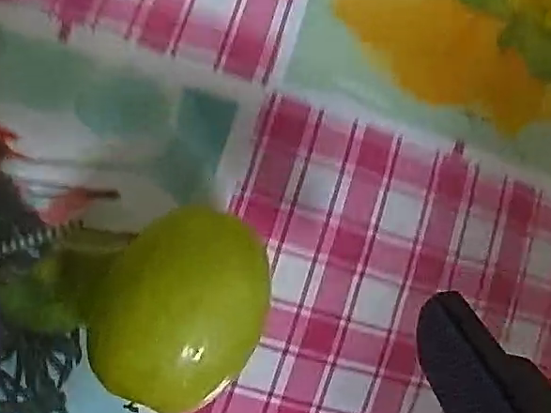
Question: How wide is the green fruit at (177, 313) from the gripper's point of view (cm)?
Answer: 3.7 centimeters

